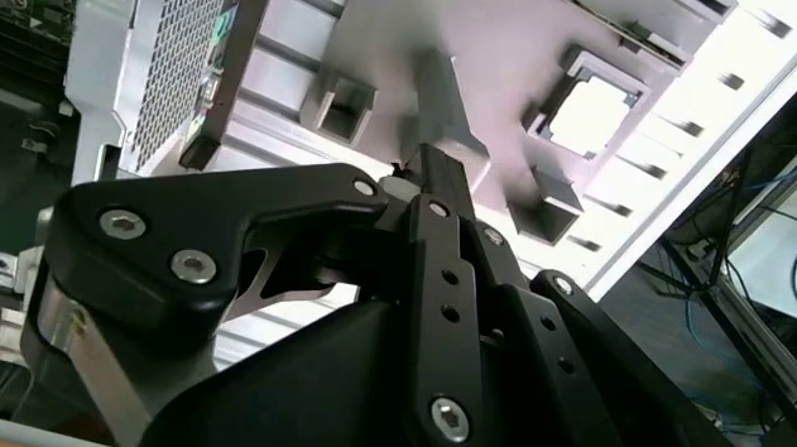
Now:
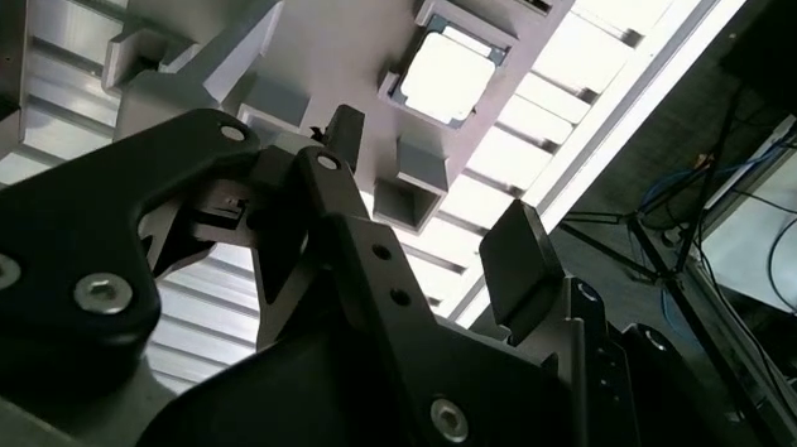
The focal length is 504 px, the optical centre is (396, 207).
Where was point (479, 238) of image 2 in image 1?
[587, 251]
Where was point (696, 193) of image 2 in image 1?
[721, 209]
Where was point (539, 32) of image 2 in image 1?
[666, 81]
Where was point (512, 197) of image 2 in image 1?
[621, 216]
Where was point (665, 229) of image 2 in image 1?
[689, 244]
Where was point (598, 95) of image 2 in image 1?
[702, 129]
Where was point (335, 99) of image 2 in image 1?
[485, 136]
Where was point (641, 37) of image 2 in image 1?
[742, 81]
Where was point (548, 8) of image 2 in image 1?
[682, 63]
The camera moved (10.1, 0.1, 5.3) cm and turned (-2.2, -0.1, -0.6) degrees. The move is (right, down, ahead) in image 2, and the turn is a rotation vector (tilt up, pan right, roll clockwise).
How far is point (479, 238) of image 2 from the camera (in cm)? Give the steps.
In image 1: (587, 251)
Lens distortion: small
Corrected for the turn = (587, 251) rotated by (2.2, 0.1, 0.6) degrees = (587, 234)
Disparity in x = 587 − 479 = 108 px
Pixels from centre = 587 − 396 = 191 px
Depth = (focal length × move right − pixels from centre × move ahead) / disparity = (504 × 10.1 − 191 × 5.3) / 108 = (5090.4 − 1012.3) / 108 = 4078.1 / 108 = 37.8 cm
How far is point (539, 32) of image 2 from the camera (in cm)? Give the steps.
In image 1: (666, 81)
Lens distortion: small
Corrected for the turn = (666, 81) rotated by (2.2, 0.1, 0.6) degrees = (671, 63)
Disparity in x = 671 − 539 = 132 px
Pixels from centre = 671 − 396 = 275 px
Depth = (focal length × move right − pixels from centre × move ahead) / disparity = (504 × 10.1 − 275 × 5.3) / 132 = (5090.4 − 1457.5) / 132 = 3632.9 / 132 = 27.5 cm
